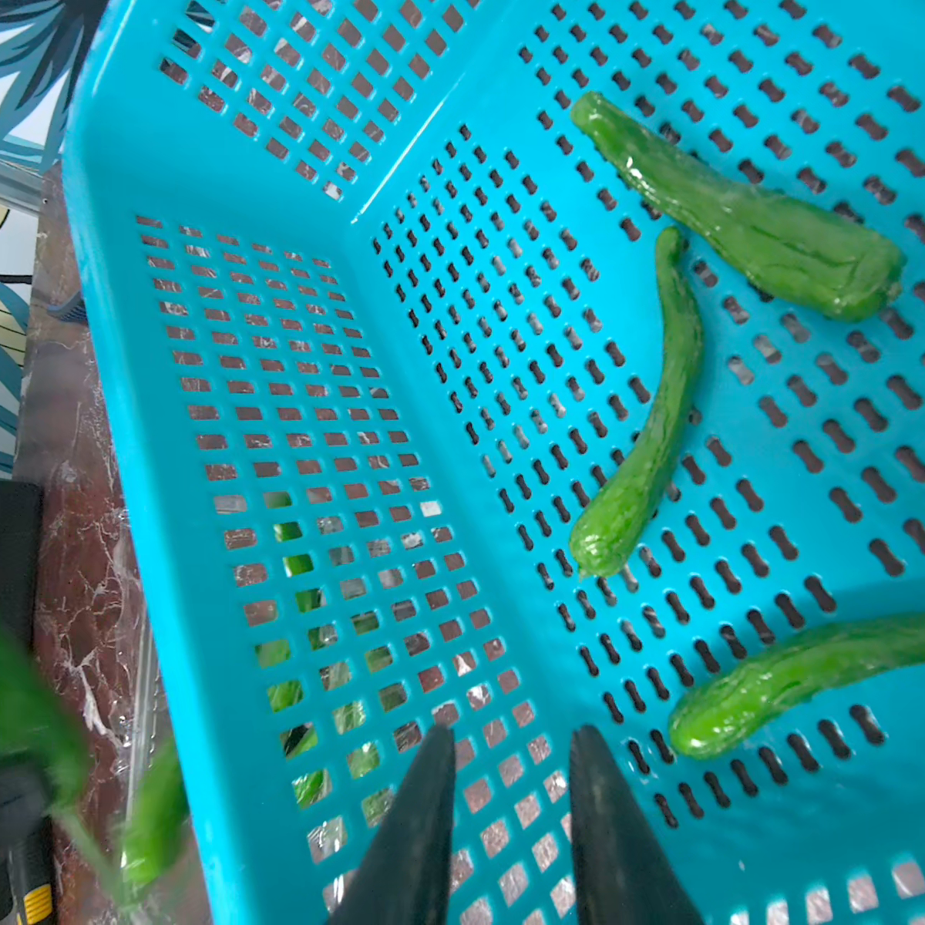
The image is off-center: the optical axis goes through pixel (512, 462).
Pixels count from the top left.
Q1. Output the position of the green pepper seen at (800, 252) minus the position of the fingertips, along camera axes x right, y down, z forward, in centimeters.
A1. (7.8, -10.1, 4.4)

